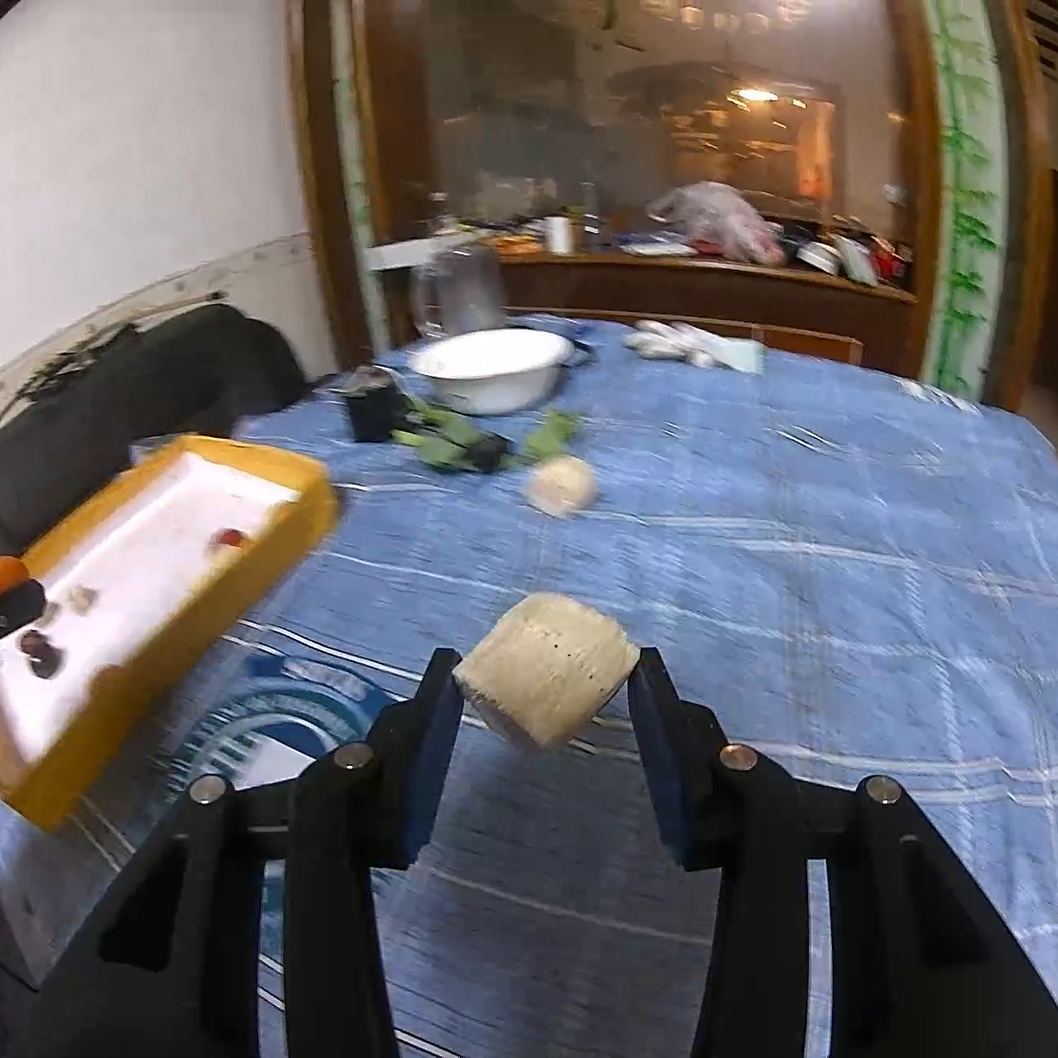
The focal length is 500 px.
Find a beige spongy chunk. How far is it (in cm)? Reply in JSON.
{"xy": [555, 659], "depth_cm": 10.5}
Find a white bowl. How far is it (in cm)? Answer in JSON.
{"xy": [483, 380], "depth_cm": 41.4}
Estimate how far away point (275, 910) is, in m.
0.14
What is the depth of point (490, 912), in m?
0.14
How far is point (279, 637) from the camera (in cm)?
25.7
